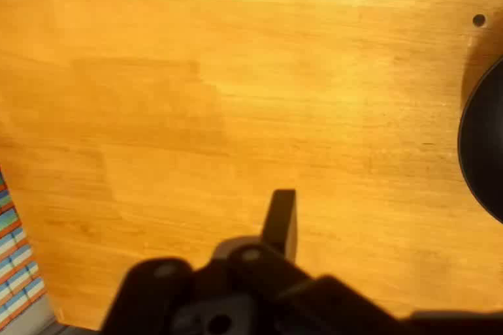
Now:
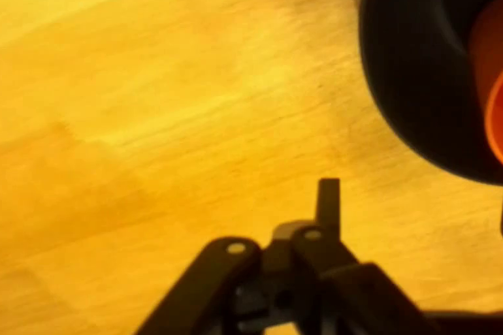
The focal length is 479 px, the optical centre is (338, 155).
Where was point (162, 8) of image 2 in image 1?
[309, 23]
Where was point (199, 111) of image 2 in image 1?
[294, 96]
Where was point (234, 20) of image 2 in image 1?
[350, 50]
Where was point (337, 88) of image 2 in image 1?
[393, 121]
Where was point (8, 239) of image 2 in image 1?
[102, 125]
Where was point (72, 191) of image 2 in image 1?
[172, 111]
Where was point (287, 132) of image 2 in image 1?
[345, 135]
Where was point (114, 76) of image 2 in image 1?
[252, 49]
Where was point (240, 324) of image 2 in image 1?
on the gripper
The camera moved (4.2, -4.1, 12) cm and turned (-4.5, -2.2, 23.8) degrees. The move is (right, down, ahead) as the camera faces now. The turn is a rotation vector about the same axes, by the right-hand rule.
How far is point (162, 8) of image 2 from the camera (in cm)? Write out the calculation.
Same point in image 1: (309, 23)
Lens distortion: small
Without the rotation = (309, 23) rotated by (4.5, 2.2, -23.8) degrees = (267, 3)
Shift in x = 267 - 162 = 105 px
Pixels from centre = 267 - 338 = -71 px
Depth = (focal length × move right - pixels from centre × move ahead) / shift = (479 × 4.2 - (-71) × 12) / 105 = (2011.8 - (-852)) / 105 = 2863.8 / 105 = 27.3 cm
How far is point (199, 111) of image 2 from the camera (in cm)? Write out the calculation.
Same point in image 1: (294, 96)
Lens distortion: small
Without the rotation = (294, 96) rotated by (4.5, 2.2, -23.8) degrees = (284, 78)
Shift in x = 284 - 199 = 85 px
Pixels from centre = 284 - 338 = -54 px
Depth = (focal length × move right - pixels from centre × move ahead) / shift = (479 × 4.2 - (-54) × 12) / 85 = (2011.8 - (-648)) / 85 = 2659.8 / 85 = 31.3 cm
